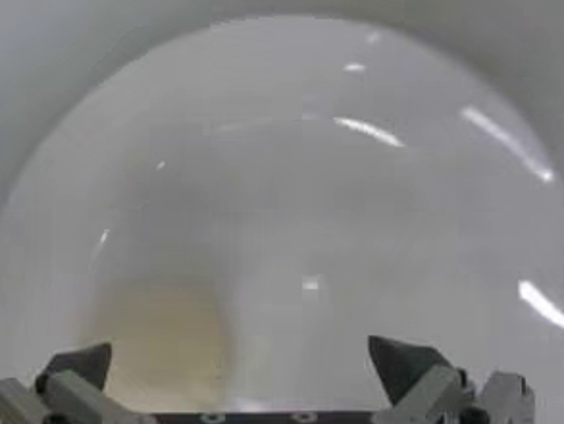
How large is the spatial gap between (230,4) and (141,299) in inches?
6.26

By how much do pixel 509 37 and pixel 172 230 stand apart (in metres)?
0.210

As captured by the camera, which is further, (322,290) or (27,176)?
(322,290)

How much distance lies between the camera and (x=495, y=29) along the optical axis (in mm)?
355

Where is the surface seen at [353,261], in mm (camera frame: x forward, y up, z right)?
(341, -26, 37)

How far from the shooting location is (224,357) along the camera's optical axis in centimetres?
33.2

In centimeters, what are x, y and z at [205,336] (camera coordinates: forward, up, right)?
(32.9, -6.5, -4.1)

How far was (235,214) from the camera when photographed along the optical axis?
12.87 inches

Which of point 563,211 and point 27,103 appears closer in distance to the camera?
point 27,103

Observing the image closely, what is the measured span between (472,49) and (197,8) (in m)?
0.150

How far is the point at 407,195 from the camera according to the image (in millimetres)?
342

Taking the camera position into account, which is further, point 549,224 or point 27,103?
point 549,224

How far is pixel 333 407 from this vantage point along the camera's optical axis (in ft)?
1.129

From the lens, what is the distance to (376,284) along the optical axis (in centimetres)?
34.4

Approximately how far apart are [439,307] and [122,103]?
0.198 m

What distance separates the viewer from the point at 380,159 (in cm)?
33.7

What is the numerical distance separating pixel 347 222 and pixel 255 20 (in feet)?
0.372

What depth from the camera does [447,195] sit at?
0.345 m

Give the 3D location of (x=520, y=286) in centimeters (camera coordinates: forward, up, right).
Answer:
(35.5, -4.0, 12.7)

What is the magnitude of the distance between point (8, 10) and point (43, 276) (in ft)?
0.444

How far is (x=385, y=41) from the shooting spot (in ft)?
1.056
